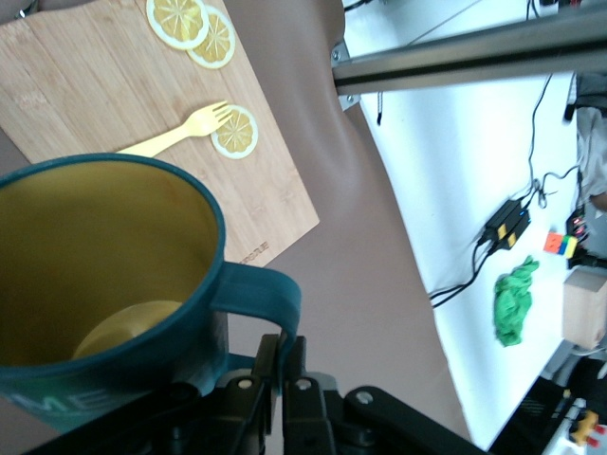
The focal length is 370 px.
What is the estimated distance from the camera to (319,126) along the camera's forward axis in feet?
1.613

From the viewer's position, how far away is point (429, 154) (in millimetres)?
662

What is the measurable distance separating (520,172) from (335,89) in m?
0.613

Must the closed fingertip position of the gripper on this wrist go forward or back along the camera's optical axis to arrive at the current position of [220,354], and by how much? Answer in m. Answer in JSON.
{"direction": "back", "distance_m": 0.024}

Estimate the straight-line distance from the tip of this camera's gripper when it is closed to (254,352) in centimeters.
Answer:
38.6

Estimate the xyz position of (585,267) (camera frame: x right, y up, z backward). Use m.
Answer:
(0.923, -0.120, -1.205)

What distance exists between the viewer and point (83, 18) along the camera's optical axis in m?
0.318

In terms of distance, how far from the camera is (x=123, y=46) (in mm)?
339

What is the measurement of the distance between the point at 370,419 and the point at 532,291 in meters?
1.155

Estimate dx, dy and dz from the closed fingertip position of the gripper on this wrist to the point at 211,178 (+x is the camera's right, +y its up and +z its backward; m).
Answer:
(-0.097, 0.122, -0.253)

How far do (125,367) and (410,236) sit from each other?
629 millimetres

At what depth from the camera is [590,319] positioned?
1206 millimetres

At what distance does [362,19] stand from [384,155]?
20.0 cm

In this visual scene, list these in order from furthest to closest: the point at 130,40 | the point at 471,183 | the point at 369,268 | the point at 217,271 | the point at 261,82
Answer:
the point at 471,183, the point at 369,268, the point at 261,82, the point at 130,40, the point at 217,271

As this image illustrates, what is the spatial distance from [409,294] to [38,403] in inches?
26.42

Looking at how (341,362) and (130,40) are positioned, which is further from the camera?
(341,362)

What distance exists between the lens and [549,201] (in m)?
0.999

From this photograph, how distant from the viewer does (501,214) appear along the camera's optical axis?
0.844 meters

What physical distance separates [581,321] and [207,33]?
1428mm

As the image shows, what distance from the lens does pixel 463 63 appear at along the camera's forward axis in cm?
33.8

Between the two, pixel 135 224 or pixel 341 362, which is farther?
pixel 341 362

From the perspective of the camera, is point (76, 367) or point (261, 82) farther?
point (261, 82)

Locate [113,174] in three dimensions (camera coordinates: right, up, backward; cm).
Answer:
(-7.2, 2.1, -13.7)

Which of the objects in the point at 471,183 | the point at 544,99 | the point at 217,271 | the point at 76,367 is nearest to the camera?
the point at 76,367

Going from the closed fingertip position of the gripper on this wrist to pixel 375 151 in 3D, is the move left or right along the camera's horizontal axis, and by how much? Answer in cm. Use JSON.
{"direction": "right", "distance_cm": 11.7}

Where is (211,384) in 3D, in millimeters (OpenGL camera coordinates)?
(-37, -60, -143)

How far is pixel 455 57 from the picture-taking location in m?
0.342
